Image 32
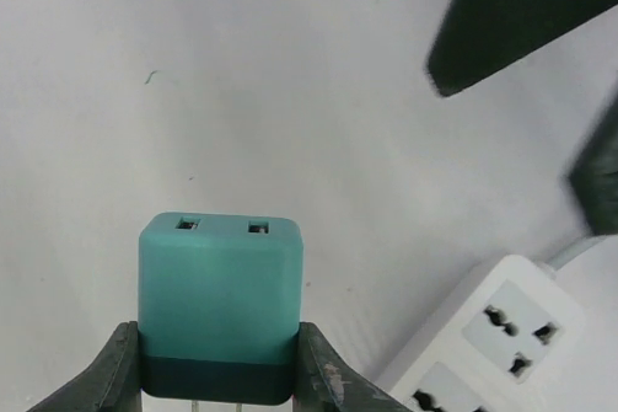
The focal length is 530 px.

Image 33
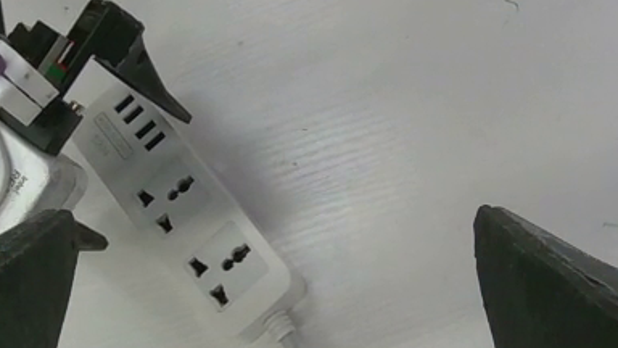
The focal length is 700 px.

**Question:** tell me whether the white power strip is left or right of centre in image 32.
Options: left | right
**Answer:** right

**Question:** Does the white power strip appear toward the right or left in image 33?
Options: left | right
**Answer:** left

